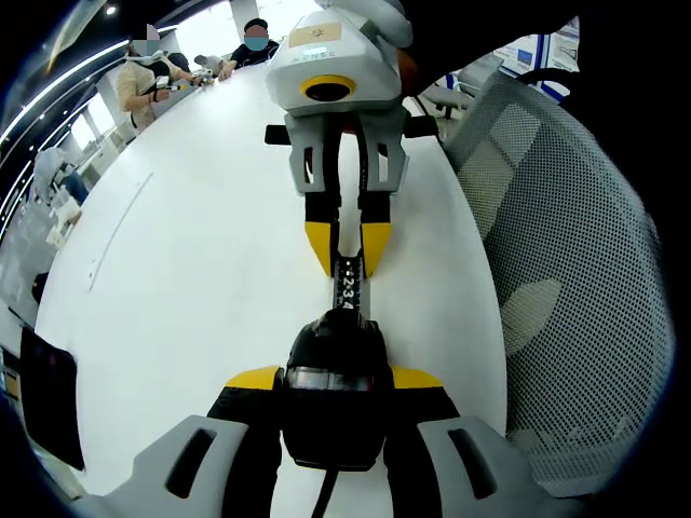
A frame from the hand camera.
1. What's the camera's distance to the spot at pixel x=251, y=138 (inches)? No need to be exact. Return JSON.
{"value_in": 14}
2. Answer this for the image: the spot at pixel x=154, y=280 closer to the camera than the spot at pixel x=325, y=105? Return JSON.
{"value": false}
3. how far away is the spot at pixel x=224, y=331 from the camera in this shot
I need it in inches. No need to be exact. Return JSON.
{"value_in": 7}
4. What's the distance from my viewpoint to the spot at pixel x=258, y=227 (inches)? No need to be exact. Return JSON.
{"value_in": 9}
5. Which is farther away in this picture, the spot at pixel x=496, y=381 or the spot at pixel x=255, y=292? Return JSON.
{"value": "spot at pixel x=255, y=292"}
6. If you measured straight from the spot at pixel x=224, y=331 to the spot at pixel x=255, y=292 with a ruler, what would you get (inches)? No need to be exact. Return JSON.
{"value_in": 2}
